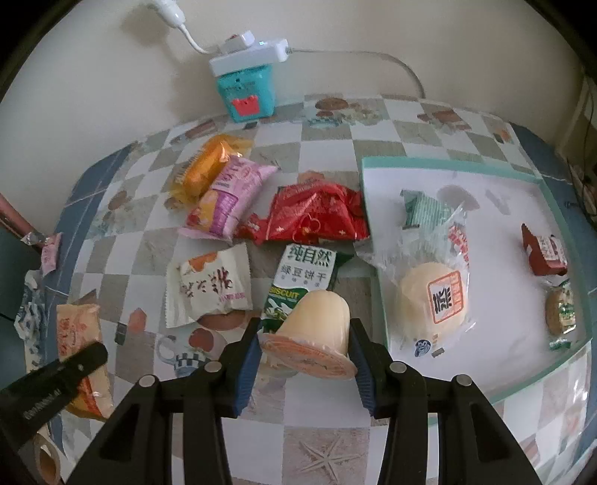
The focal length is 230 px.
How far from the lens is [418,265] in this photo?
127mm

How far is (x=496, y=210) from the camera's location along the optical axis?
19.1 centimetres

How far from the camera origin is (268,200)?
0.231 m

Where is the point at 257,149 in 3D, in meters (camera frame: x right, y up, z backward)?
(-0.060, 0.151, -0.274)

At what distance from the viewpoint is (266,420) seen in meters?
0.147

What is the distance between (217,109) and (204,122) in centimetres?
4.0

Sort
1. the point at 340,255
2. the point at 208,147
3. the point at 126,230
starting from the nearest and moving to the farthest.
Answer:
the point at 340,255, the point at 208,147, the point at 126,230

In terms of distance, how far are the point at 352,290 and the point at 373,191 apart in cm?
10.5

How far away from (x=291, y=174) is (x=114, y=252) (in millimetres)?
262

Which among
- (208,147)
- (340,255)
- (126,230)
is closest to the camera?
(340,255)

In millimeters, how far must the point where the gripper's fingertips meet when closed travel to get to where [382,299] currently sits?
56

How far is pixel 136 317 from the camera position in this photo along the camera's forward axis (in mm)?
196

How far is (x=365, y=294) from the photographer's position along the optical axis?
18.0cm

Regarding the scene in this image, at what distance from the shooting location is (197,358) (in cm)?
17.3

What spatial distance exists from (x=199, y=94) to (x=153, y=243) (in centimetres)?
30.3

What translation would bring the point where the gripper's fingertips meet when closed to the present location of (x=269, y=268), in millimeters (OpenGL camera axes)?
(-30, 32, -71)

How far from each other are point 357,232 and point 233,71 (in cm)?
30.4

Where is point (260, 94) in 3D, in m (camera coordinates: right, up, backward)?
(-0.062, 0.248, -0.266)

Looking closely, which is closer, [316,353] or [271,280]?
[316,353]

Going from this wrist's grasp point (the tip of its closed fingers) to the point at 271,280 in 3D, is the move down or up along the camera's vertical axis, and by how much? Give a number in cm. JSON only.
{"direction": "up", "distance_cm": 2.2}

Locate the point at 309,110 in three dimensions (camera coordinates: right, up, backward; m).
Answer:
(0.012, 0.242, -0.304)

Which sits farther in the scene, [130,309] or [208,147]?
[208,147]

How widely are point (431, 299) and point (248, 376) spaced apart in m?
0.108

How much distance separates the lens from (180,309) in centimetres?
17.9

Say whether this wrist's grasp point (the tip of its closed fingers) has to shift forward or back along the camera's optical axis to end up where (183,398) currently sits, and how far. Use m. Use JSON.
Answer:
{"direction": "back", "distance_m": 0.070}

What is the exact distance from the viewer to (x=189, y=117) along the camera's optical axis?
354 millimetres

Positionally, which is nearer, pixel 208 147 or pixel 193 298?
pixel 193 298
